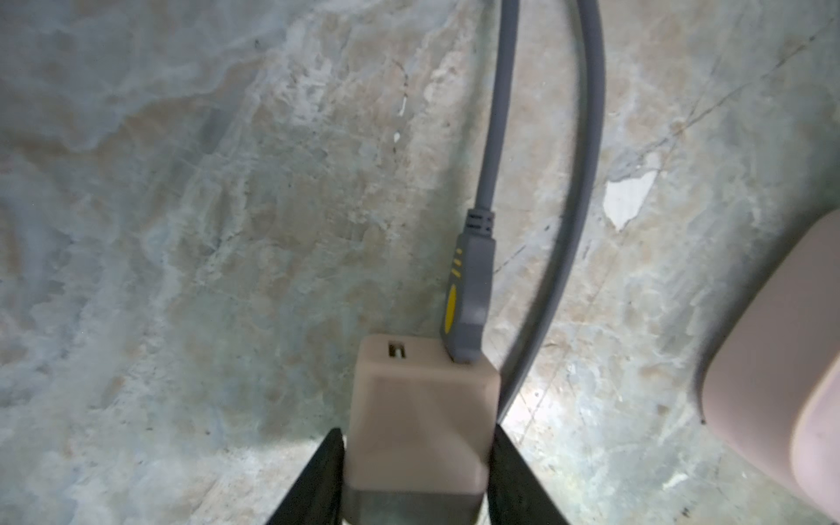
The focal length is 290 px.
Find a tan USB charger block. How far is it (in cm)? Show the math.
Position in the image: (424, 405)
Edges: (351, 410), (494, 427)
Apparent span = √((494 − 351)² + (427 − 410)²) = 144 px
Physical span ≈ 3.9 cm
Distance = focal length × physical span ÷ apparent span = 290 × 3.9 ÷ 144 = 7.9 cm
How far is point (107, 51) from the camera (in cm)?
8.3
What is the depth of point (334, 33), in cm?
8.7
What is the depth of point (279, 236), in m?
0.095
